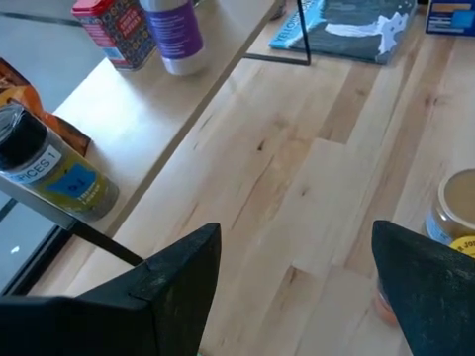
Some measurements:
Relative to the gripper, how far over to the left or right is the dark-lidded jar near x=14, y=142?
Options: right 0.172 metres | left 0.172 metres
left 0.172 metres
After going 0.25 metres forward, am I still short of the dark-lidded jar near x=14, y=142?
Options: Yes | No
No
